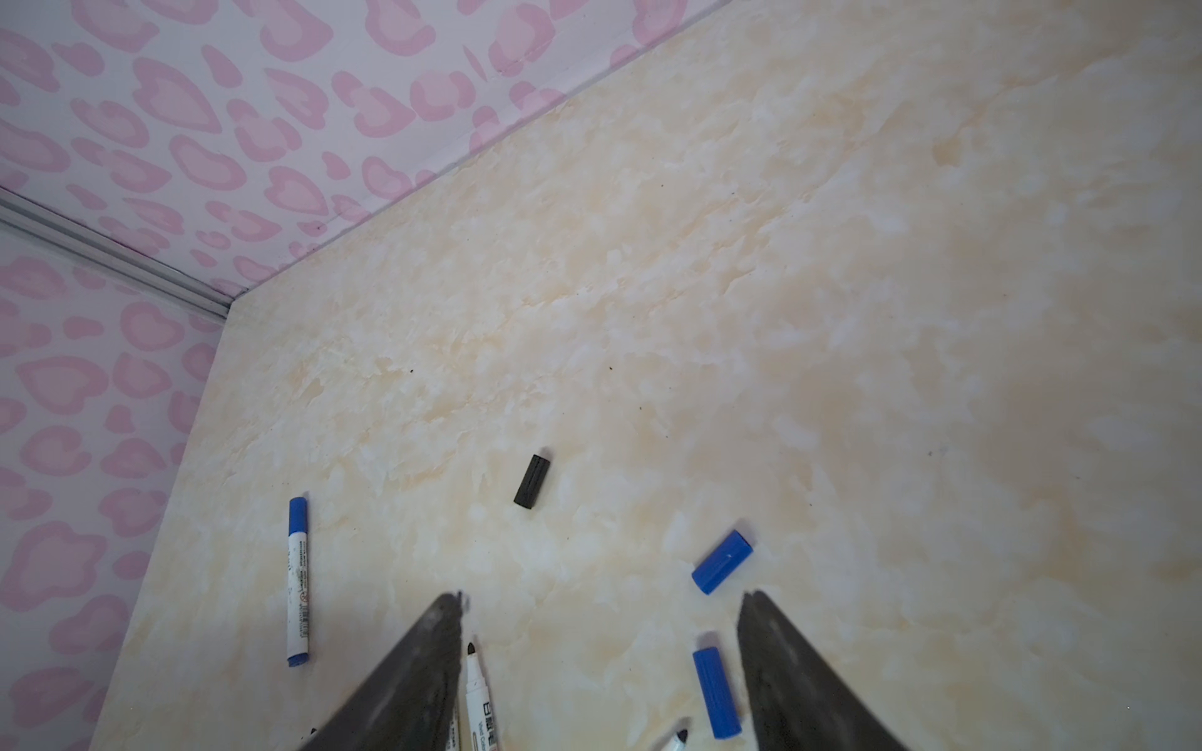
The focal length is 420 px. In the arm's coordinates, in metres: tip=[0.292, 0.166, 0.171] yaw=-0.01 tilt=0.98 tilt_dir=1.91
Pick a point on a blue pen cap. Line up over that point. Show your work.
Blue pen cap: pixel (732, 551)
Spot straight below the gripper: (733, 596)
Gap right in the picture ≈ 0.005 m
Gap up in the picture ≈ 0.020 m
Picture right, in the arm's axes = (cos(yaw), sin(yaw)) = (cos(-0.01), sin(-0.01)) = (1.000, -0.010)
Picture up, in the arm's axes = (-sin(yaw), cos(yaw)) = (0.010, 1.000)
Move = gap right · picture right + gap up · picture up = 0.005 · (1.000, -0.010) + 0.020 · (0.010, 1.000) = (0.005, 0.020) m
Target = tip + move = (0.292, 0.166) + (0.005, 0.020) = (0.297, 0.186) m
Length of the move = √(0.005² + 0.020²) = 0.021 m
Lined up to begin with (within 0.02 m)? 0.021 ≥ 0.02, so no
